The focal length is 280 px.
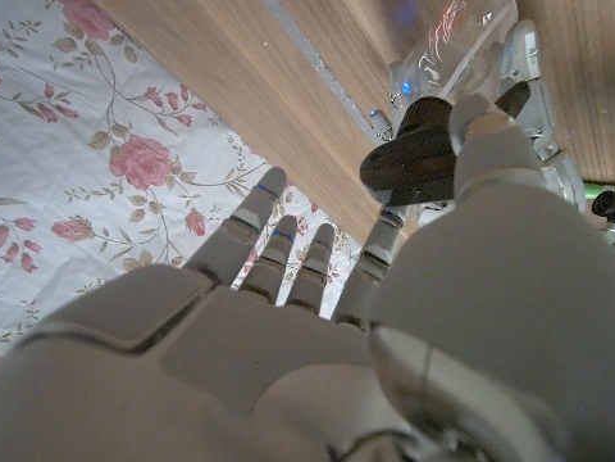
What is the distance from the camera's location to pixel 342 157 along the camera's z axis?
48.8 cm

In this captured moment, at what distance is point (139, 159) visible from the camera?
1.557ft

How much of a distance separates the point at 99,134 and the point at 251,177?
24.8 cm

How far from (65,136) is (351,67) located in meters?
0.398

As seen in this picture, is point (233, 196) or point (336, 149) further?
point (233, 196)

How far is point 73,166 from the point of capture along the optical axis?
0.426 metres

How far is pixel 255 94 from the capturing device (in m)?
0.447

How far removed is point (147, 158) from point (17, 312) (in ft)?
0.838

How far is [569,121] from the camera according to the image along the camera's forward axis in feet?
0.918

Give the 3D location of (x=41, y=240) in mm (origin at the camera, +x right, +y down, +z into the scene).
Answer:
(-358, 13, 411)

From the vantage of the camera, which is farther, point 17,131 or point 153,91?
point 153,91

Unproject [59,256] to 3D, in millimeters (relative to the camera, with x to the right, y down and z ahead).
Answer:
(-346, 33, 424)

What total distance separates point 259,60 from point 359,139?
168 millimetres

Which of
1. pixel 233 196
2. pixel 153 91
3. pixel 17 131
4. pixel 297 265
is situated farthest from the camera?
pixel 297 265

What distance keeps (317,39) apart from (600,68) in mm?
267

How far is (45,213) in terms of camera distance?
0.411 metres

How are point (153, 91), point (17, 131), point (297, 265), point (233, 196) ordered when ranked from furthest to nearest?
1. point (297, 265)
2. point (233, 196)
3. point (153, 91)
4. point (17, 131)

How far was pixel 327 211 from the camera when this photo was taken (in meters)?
0.699

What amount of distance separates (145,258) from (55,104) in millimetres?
226

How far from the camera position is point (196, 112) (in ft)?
1.725

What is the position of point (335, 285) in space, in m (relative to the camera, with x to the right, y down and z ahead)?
(0.075, 0.133, 0.742)

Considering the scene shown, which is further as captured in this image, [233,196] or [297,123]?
[233,196]

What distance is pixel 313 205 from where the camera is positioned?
0.697 metres
